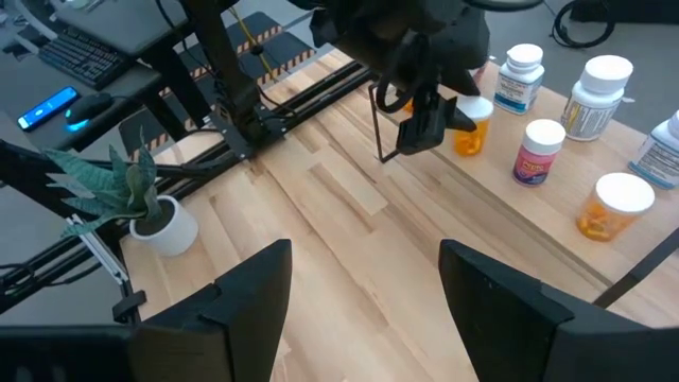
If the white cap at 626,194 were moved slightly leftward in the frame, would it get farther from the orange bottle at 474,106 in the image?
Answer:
no
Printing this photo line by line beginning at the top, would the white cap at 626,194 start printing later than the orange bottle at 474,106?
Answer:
yes
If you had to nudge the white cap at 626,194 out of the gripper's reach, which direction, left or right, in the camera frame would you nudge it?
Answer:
right
